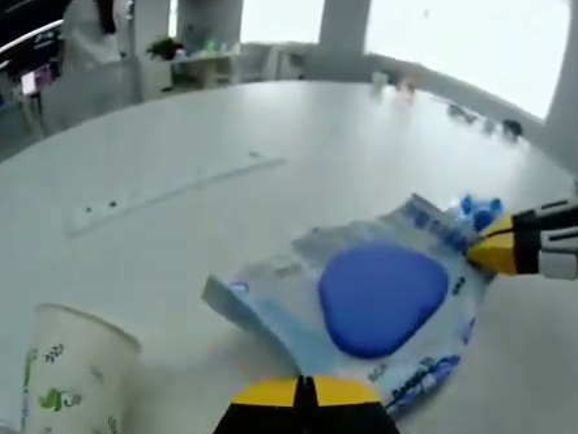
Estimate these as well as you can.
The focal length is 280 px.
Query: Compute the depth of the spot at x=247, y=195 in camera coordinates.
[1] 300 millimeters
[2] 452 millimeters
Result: 1
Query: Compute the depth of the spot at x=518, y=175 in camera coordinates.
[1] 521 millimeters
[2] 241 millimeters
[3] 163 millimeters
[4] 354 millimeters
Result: 1
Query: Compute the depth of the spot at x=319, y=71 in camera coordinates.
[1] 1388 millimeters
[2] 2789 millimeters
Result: 2
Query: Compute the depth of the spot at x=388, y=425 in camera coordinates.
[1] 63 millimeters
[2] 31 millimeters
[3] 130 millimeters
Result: 1
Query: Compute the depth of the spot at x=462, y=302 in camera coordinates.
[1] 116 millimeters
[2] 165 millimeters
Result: 2
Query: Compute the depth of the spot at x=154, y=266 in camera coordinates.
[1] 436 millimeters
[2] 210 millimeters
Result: 2
